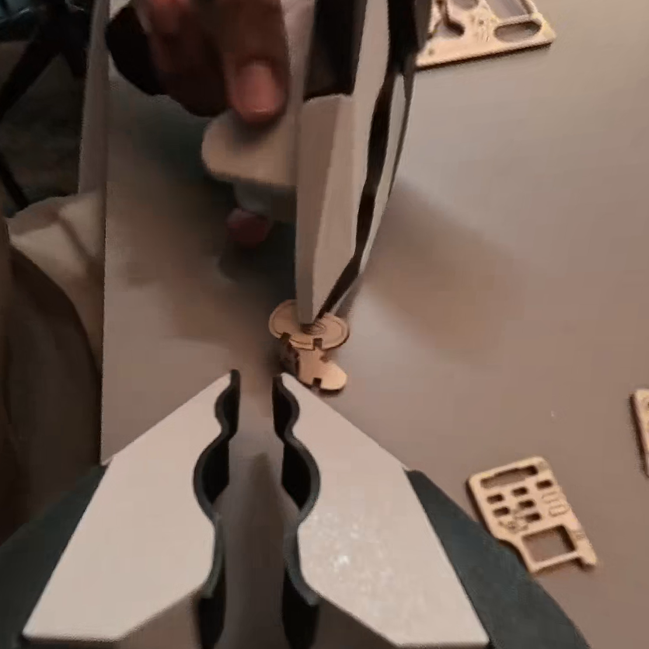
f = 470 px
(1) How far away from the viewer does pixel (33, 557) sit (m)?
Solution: Around 0.063 m.
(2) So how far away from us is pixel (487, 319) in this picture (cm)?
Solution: The camera is 20.5 cm from pixel (487, 319).
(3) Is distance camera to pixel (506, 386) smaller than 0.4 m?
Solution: Yes.
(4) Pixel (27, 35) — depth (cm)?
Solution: That's 135.7 cm.
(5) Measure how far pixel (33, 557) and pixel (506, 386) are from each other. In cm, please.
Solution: The distance is about 17.0 cm.
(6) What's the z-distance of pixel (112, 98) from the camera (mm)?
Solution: About 256 mm from the camera.
